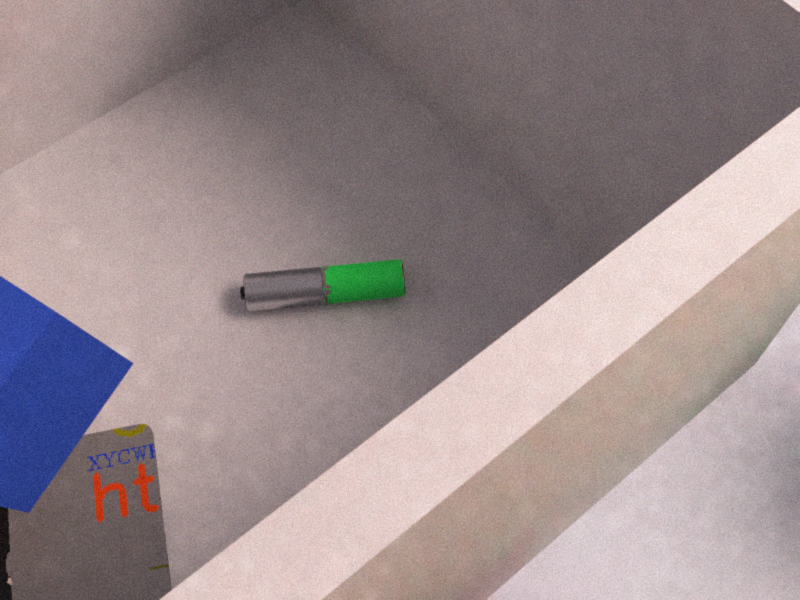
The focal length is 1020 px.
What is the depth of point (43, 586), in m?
0.247
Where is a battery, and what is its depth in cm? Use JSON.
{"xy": [323, 285], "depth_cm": 27.9}
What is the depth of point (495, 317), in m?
0.286
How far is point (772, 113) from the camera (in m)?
0.204
